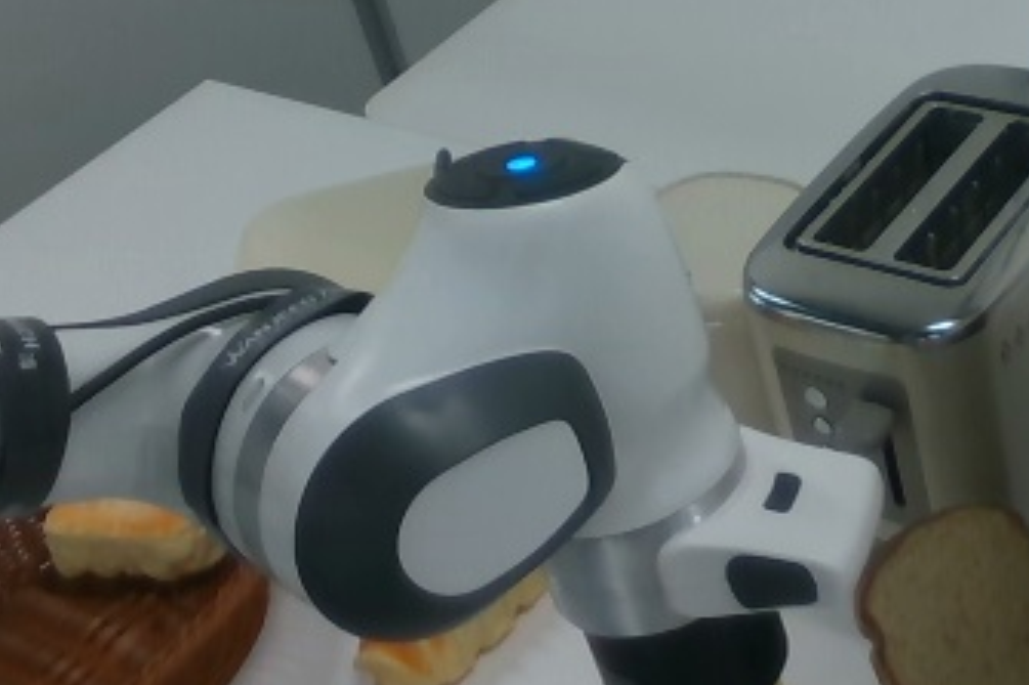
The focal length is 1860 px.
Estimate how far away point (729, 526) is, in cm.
66.2
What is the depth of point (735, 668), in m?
0.697
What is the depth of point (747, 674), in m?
0.701
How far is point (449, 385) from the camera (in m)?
0.595
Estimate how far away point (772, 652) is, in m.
0.711
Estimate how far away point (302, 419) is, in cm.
59.5
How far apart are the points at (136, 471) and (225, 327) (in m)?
0.060
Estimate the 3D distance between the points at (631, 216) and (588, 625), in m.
0.161
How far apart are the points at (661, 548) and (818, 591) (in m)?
0.057
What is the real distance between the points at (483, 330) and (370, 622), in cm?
9.9
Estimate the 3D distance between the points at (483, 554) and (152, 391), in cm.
14.3
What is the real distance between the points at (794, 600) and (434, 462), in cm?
15.4
